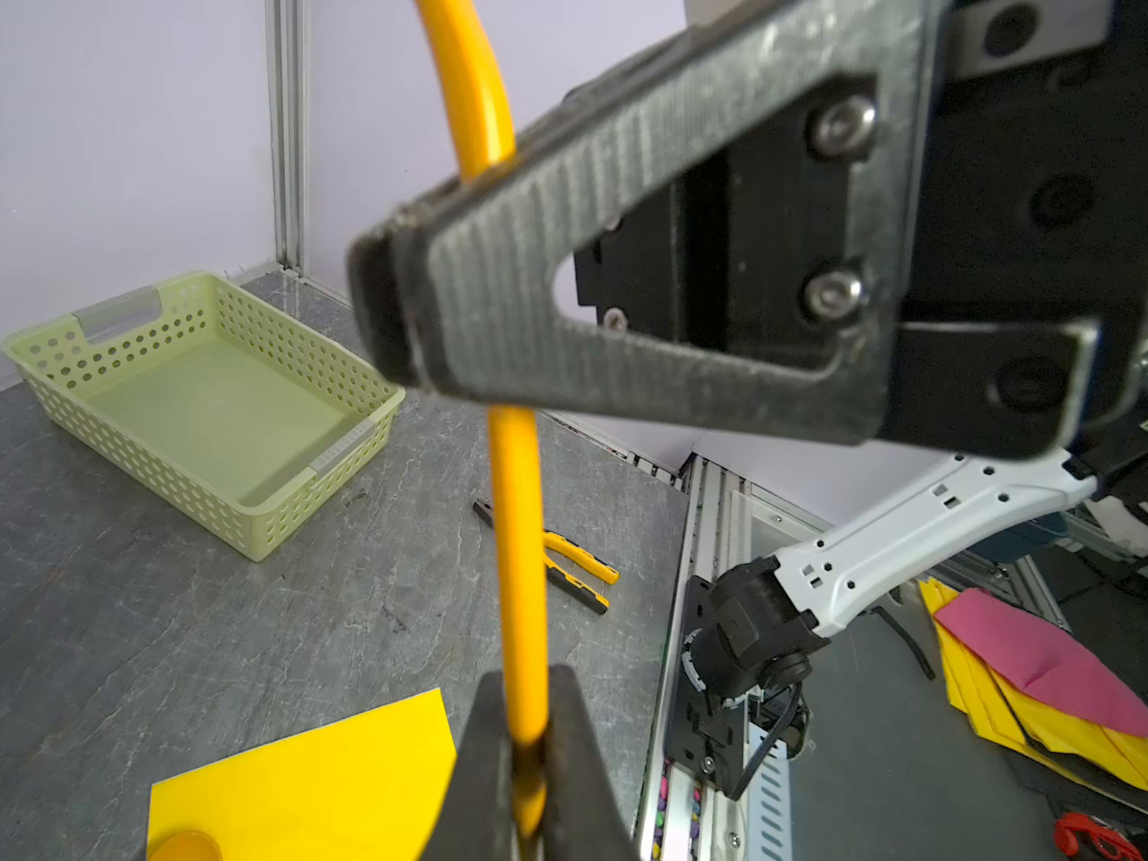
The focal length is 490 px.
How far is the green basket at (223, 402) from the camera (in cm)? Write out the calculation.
True span ≈ 22.5 cm
Edges: (134, 477), (259, 299)
Span in the image = √((259 − 134)² + (477 − 299)²) = 218 px
Depth = focal length × true span ÷ span in the image = 490 × 22.5 ÷ 218 = 50.6 cm
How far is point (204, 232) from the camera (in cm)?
66.7
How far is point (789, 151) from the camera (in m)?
0.068
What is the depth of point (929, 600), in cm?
64.9
